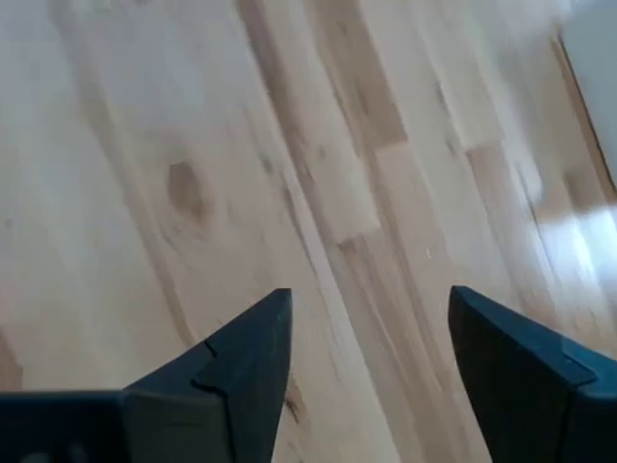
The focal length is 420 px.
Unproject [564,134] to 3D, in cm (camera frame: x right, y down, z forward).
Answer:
(22.2, -8.4, 34.5)

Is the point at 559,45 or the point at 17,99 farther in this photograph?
the point at 559,45

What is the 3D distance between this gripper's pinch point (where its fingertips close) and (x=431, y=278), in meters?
0.189

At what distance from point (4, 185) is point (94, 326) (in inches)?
3.18

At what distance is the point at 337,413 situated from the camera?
0.251m

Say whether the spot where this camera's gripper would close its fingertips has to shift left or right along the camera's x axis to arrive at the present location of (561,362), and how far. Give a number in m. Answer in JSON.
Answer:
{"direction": "right", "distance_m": 0.022}

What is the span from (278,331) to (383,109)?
0.235 meters

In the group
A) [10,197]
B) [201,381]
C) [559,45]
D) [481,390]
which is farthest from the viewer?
[559,45]

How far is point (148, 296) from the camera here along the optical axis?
8.90 inches

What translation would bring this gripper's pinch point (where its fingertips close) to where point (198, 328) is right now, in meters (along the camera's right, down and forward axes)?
(-0.078, 0.034, 0.124)

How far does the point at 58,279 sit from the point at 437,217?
23.2 cm

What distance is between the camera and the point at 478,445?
280mm

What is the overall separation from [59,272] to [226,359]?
18.3cm

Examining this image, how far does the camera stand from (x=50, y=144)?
0.221 meters

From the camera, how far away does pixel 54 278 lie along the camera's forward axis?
8.41 inches

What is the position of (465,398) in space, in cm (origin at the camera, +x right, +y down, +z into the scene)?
(11.0, 11.6, 28.1)

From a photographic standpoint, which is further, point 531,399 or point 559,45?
point 559,45

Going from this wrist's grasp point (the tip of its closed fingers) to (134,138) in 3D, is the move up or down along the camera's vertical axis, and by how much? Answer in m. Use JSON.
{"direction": "up", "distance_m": 0.070}

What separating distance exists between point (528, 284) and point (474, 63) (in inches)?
7.05

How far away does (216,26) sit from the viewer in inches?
10.10

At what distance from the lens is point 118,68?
23.6cm

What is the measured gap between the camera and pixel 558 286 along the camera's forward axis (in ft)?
1.057

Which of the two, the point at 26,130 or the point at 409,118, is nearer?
the point at 26,130

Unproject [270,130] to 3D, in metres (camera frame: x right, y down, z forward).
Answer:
(-0.023, -0.062, 0.260)

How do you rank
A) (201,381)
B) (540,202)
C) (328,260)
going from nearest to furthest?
(201,381) → (328,260) → (540,202)

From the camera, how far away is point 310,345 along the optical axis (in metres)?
0.251

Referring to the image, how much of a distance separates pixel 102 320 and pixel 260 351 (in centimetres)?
17.3
